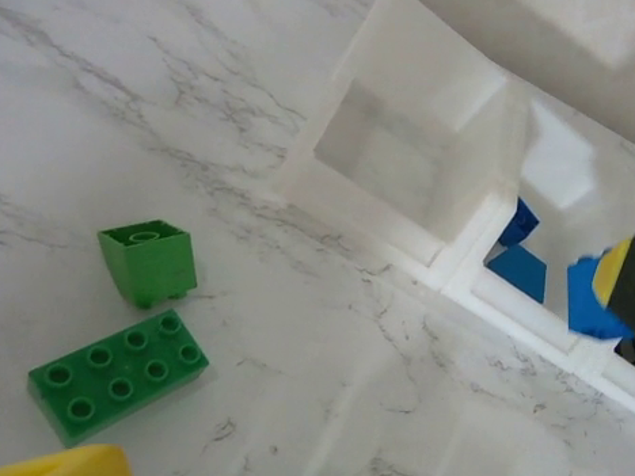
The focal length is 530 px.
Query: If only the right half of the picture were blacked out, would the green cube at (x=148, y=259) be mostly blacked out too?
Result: no
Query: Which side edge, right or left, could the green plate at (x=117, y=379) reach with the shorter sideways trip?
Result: left
